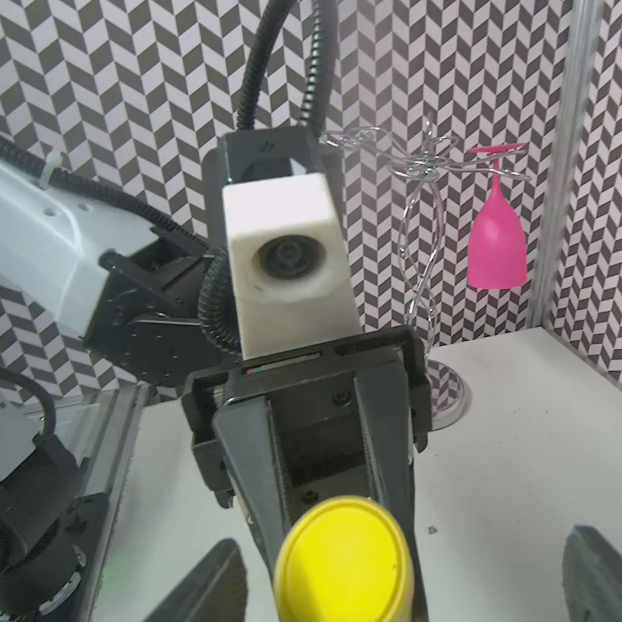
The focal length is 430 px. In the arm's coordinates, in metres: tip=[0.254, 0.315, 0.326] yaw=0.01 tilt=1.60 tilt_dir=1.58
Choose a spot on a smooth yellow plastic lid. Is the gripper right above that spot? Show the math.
Smooth yellow plastic lid: pixel (344, 571)
Going straight down, the gripper lands at: (395, 594)
Gap right in the image ≈ -0.013 m
Gap up in the image ≈ 0.004 m
Image right, in the arm's axes = (cos(yaw), sin(yaw)) = (cos(0.01), sin(0.01)) = (1.000, 0.010)
Image up, in the arm's axes = (-sin(yaw), cos(yaw)) = (-0.010, 1.000)
Move = gap right × image right + gap up × image up = -0.013 × (1.000, 0.010) + 0.004 × (-0.010, 1.000) = (-0.013, 0.004) m
Target = tip + move = (0.254, 0.315) + (-0.013, 0.004) = (0.241, 0.319) m
Length of the move = √((-0.013)² + 0.004²) = 0.014 m
Lined up (within 0.02 m)? 0.014 < 0.02, so yes
